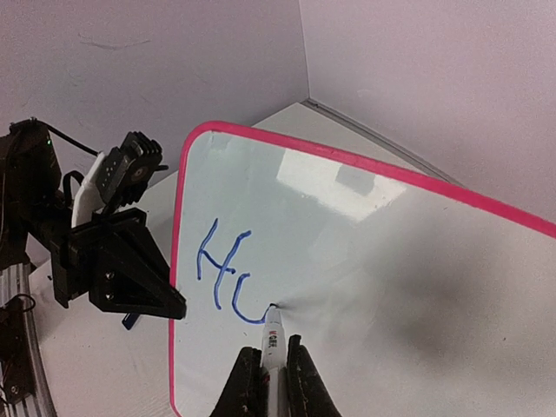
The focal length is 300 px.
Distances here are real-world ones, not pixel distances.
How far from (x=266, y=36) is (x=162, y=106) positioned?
0.246m

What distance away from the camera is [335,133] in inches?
22.55

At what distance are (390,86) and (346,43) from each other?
0.120m

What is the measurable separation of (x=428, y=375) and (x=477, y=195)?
0.099 meters

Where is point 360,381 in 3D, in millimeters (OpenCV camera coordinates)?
(52, 102, 151)

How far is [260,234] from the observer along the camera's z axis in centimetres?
16.3

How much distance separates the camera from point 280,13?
51.2cm

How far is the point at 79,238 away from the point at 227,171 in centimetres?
12.5

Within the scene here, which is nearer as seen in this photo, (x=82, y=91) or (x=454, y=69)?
(x=454, y=69)

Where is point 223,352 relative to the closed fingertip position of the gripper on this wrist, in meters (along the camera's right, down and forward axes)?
(-0.037, 0.053, 0.104)

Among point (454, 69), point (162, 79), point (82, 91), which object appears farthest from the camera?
point (162, 79)

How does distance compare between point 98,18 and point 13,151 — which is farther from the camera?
point 98,18

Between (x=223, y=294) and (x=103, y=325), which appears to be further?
(x=103, y=325)

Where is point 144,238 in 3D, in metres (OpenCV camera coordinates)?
(-0.104, 0.024, 0.229)

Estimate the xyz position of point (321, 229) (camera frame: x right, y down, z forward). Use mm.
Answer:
(24, 10, 147)

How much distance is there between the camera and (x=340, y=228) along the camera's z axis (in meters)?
0.142

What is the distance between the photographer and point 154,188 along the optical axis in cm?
55.0

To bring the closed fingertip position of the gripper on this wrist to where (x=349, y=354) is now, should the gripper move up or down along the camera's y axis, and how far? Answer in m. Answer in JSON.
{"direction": "down", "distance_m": 0.031}

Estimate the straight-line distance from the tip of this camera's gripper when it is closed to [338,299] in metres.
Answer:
0.064

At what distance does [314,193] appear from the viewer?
5.70 inches

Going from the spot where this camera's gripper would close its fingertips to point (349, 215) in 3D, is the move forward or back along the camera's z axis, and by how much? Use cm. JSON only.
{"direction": "forward", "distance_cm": 4.5}

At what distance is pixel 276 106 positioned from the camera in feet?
2.139

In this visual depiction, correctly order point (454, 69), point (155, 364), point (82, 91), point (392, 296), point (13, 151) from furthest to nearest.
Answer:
1. point (82, 91)
2. point (454, 69)
3. point (155, 364)
4. point (13, 151)
5. point (392, 296)

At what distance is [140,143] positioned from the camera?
0.186 m

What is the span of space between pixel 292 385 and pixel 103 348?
1.317ft

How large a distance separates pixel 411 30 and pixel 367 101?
7.40 inches

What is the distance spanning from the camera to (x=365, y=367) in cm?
14.8
